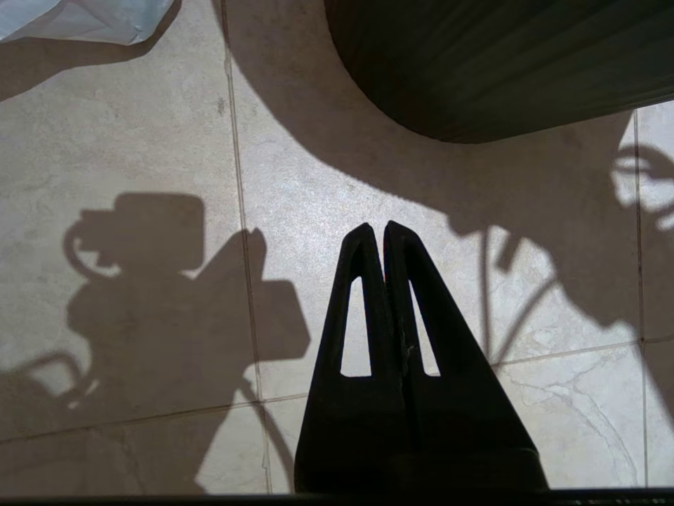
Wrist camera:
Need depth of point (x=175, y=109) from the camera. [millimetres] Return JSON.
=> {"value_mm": 292}
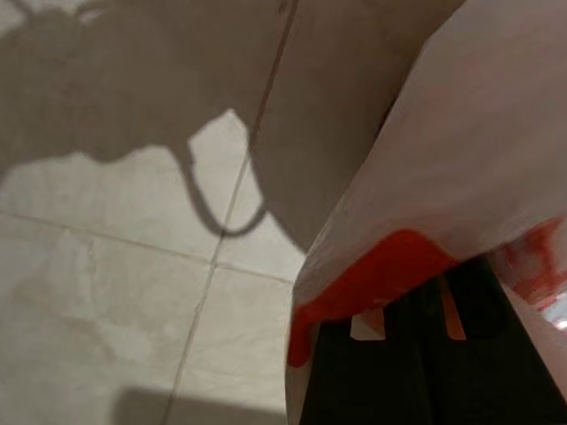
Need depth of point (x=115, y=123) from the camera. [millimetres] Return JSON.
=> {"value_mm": 379}
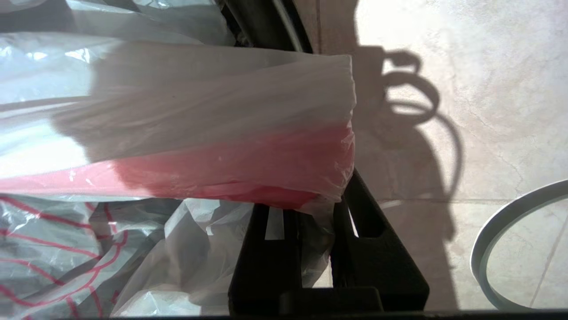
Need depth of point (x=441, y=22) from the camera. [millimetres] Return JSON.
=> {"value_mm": 293}
